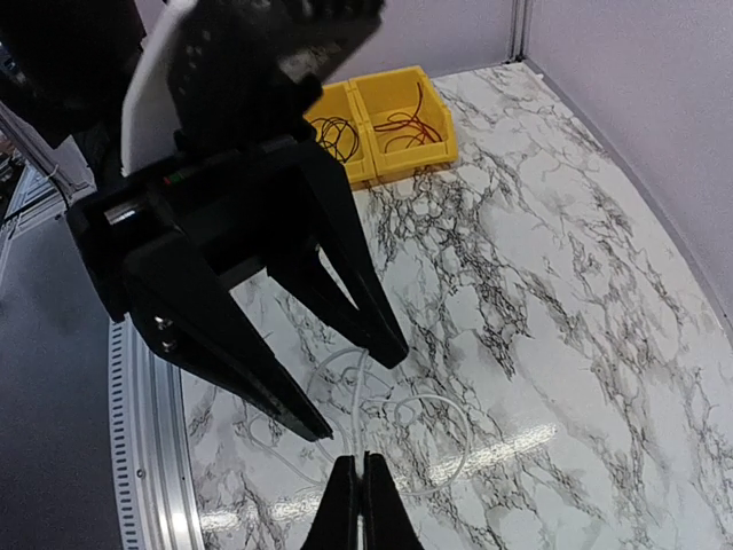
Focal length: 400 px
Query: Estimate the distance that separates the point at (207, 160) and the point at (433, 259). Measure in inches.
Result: It's about 15.5in.
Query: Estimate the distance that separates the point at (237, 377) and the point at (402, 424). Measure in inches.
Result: It's about 12.2in.
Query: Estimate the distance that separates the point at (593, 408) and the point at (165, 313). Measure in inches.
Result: It's about 17.1in.
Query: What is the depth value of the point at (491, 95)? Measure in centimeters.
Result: It's about 63.4cm away.
